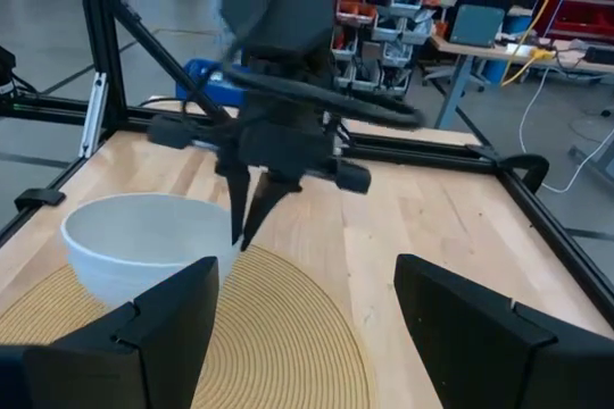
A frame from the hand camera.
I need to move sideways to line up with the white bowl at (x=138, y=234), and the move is 14.5 centimeters left.
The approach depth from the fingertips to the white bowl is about 24.3 centimeters.
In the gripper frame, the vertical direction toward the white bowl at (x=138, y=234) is down.
